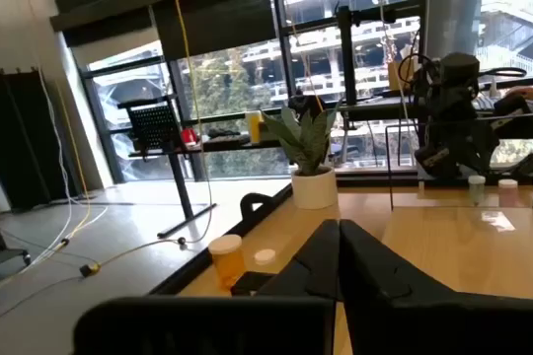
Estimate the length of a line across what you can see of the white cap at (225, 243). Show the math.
Real span ≈ 4.4 cm
Endpoints: (210, 249), (240, 239)
Apparent span = √((240 - 210)² + (249 - 239)²) = 32 px
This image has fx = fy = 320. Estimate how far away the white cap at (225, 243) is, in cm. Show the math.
Distance from the camera = focal length · real span / apparent span = 320 · 4.4 / 32 = 44.0 cm
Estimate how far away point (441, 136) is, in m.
0.551
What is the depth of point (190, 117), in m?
3.391
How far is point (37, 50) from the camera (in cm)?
323.9
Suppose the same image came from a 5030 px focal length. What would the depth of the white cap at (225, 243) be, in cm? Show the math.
Distance from the camera = focal length · real span / apparent span = 5030 · 4.4 / 32 = 691.6 cm
